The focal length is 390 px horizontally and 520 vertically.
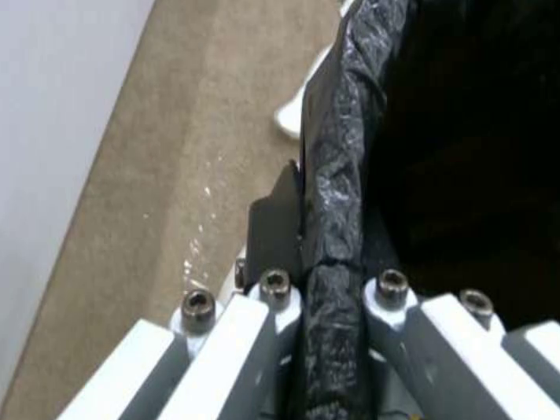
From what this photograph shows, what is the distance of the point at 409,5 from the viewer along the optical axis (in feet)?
0.411

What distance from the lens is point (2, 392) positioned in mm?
456

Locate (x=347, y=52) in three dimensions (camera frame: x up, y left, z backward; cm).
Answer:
(3.6, -2.1, -11.7)

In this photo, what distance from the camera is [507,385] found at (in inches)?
2.65

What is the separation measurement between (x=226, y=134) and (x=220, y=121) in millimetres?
28

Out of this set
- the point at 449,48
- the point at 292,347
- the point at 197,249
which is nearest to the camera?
the point at 292,347

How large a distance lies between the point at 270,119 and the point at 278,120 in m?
0.044

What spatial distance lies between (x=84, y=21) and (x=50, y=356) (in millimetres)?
364

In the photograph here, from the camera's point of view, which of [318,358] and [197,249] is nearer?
[318,358]

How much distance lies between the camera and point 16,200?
1.479ft

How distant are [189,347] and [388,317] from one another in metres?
0.047

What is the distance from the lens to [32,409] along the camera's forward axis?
18.45 inches

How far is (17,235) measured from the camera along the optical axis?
0.457 m

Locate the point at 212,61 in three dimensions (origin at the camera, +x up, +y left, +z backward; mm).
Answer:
(234, 141, -800)

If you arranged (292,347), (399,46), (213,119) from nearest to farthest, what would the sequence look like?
(292,347) < (399,46) < (213,119)

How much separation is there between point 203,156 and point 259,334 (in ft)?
2.020

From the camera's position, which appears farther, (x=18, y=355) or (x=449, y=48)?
(x=18, y=355)

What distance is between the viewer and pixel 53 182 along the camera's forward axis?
1.723 ft

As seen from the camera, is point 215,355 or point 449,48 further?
point 449,48

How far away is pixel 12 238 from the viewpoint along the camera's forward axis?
1.469 feet

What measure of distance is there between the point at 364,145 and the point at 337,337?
43 mm

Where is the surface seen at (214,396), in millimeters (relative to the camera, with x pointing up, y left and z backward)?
(-25, 12, -69)

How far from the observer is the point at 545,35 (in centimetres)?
15.0
